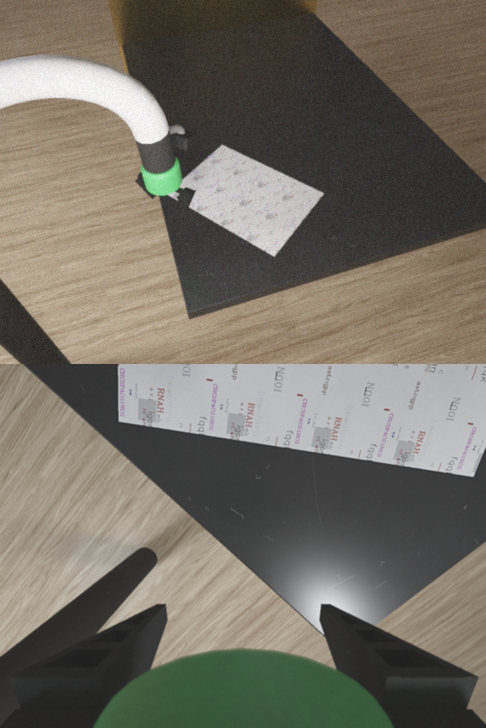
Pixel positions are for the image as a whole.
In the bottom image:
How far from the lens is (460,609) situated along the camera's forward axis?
988 millimetres

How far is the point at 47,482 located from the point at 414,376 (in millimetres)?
1019

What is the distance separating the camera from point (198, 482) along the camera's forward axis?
207 mm

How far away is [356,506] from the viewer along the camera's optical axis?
0.704 ft

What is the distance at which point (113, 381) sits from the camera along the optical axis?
184 mm

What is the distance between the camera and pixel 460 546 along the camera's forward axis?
0.744ft

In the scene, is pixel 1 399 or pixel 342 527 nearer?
pixel 342 527

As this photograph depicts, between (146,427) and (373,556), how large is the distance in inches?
8.97

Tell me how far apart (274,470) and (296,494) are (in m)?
0.028

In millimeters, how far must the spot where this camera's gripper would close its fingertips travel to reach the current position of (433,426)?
215

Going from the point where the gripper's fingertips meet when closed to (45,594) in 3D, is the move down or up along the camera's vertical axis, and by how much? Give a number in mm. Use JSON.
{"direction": "down", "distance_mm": 158}

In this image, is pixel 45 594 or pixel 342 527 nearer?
pixel 342 527

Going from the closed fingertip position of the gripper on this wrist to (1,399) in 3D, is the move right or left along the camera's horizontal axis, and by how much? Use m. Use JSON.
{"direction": "left", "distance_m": 0.741}

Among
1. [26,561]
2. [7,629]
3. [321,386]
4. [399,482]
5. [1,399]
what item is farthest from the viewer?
[7,629]

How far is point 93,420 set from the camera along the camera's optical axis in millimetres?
192

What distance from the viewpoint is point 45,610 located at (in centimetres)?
97.0

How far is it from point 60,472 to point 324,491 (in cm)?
92.7

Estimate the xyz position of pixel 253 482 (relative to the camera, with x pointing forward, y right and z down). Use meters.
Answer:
(0.207, 0.009, -0.054)

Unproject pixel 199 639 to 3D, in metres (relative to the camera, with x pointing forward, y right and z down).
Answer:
(1.019, -0.179, 0.391)

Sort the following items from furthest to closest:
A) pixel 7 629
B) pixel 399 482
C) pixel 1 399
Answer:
pixel 7 629 > pixel 1 399 > pixel 399 482

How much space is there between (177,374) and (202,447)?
0.174 feet

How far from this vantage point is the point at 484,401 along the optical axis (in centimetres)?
19.0

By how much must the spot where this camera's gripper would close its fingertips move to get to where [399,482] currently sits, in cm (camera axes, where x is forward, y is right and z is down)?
(9.7, 13.4, -8.4)

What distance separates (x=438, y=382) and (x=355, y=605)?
0.198 meters

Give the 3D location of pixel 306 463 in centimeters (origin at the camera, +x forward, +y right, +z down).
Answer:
(20.3, 5.3, -6.9)

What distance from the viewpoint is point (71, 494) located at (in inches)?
32.89

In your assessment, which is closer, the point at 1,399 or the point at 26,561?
the point at 1,399
